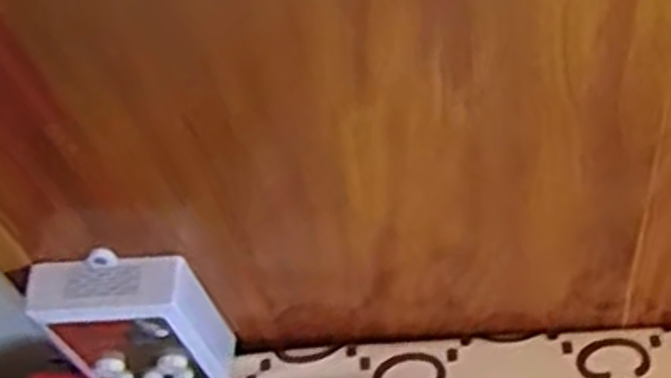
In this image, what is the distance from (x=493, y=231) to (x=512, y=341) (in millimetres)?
120

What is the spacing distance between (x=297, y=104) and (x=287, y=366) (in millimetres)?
245

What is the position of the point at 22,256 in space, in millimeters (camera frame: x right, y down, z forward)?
(-166, 36, 581)

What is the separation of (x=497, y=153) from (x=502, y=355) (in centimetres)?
20.2

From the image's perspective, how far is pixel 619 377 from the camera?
2.054 feet

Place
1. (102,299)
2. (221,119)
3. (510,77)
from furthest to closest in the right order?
(102,299) > (221,119) > (510,77)

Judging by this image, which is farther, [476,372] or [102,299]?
[476,372]

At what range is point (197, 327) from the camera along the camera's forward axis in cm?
59.8

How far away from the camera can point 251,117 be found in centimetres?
48.6

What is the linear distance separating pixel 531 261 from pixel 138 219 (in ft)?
0.717

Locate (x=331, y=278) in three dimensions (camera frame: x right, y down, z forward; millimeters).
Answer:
(-2, 55, 651)

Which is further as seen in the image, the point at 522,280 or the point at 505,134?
the point at 522,280

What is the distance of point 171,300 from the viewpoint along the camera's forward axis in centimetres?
56.4

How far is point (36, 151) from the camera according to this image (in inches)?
19.39

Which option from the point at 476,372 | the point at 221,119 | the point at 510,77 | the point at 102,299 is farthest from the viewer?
the point at 476,372

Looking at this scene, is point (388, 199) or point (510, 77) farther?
point (388, 199)

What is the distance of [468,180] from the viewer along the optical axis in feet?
1.666

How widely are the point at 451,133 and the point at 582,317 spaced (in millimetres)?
224

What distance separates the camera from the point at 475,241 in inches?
22.29

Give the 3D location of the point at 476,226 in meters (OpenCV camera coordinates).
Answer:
(0.075, 0.020, 0.551)

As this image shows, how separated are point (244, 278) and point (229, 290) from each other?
0.042 ft

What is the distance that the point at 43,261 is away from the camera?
23.05 inches

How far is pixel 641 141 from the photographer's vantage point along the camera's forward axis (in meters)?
0.468
